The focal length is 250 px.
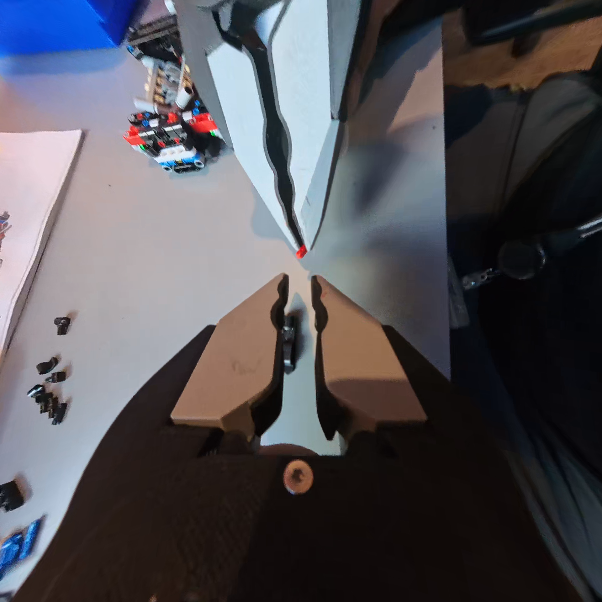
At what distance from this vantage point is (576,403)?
145 millimetres

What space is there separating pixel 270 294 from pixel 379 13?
0.489ft

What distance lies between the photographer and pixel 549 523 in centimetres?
20.4

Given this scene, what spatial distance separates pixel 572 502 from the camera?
199 mm

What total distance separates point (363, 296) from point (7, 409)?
12.61 inches

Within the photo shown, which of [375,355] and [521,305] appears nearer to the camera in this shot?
[375,355]

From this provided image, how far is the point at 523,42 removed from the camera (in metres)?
0.812

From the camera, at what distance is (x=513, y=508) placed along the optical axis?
0.049m

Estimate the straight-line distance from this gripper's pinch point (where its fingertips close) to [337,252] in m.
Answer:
0.039

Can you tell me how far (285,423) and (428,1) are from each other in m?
0.307

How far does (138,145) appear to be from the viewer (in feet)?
0.705

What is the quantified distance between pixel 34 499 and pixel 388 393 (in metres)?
0.294

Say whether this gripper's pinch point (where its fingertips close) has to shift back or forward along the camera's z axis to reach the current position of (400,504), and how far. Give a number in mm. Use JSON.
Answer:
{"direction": "back", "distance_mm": 106}

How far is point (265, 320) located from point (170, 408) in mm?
43

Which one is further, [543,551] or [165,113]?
[165,113]

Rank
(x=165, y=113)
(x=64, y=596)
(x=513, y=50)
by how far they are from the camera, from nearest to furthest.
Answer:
(x=64, y=596), (x=165, y=113), (x=513, y=50)

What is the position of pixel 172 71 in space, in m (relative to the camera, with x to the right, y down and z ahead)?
(-0.102, -0.183, 0.201)

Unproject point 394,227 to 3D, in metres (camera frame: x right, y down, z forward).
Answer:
(0.062, -0.049, 0.168)

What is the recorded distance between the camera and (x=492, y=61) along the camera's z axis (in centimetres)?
86.9

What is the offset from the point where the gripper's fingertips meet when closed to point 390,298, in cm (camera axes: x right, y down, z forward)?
(5.7, 1.3, 0.8)

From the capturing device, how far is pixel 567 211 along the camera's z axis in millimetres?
153

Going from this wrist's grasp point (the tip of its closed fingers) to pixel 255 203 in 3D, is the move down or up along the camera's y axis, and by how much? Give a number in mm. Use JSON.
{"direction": "up", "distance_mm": 62}

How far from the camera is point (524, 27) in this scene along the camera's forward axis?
0.677 ft

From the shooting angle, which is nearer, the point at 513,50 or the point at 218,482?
the point at 218,482

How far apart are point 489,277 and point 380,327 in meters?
0.154

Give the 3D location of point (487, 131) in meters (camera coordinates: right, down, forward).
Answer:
(0.190, -0.173, 0.258)

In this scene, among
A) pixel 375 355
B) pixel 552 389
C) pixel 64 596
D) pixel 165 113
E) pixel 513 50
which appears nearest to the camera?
pixel 64 596
